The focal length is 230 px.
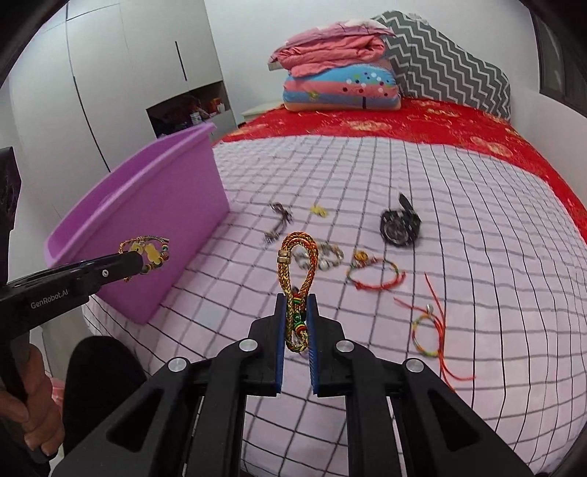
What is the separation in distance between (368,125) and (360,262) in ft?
2.462

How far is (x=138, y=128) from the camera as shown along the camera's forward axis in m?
1.261

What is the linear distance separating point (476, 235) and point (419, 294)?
0.600 feet

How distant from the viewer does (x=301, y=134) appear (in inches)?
31.31

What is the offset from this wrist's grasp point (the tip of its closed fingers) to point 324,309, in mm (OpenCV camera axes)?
(35, 38, 143)

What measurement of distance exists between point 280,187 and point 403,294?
1.155 feet

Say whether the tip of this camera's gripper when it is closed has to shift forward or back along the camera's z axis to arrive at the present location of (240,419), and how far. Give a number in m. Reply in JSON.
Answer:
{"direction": "back", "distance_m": 0.082}

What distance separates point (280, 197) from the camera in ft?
1.526

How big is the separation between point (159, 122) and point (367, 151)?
2063 mm

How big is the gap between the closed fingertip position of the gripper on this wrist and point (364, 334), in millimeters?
148

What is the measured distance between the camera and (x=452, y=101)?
1083mm

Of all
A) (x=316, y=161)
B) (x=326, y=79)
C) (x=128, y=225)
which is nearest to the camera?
(x=128, y=225)

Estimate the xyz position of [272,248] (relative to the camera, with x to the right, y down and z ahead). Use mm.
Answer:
(-37, -3, 367)

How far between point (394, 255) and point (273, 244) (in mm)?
196

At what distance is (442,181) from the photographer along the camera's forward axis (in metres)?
0.434

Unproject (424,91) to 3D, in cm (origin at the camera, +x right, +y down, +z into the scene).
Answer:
(95.9, -117.6, 115.2)

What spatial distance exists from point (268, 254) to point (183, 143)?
0.728ft

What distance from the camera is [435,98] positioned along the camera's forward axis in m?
1.145

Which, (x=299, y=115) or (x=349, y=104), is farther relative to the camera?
(x=299, y=115)

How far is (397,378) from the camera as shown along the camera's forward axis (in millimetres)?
60

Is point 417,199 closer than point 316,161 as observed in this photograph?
Yes

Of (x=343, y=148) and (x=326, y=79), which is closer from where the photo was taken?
(x=343, y=148)

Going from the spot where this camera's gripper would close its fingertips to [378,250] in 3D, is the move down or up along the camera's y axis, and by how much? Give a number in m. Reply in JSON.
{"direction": "up", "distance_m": 0.036}

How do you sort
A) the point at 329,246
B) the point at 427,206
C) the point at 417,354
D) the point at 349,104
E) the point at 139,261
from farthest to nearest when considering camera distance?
the point at 349,104 → the point at 427,206 → the point at 329,246 → the point at 417,354 → the point at 139,261

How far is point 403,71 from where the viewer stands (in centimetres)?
111.2

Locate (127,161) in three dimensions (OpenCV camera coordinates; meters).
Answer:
(-0.383, -0.203, 0.378)

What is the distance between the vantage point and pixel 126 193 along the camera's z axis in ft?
0.691
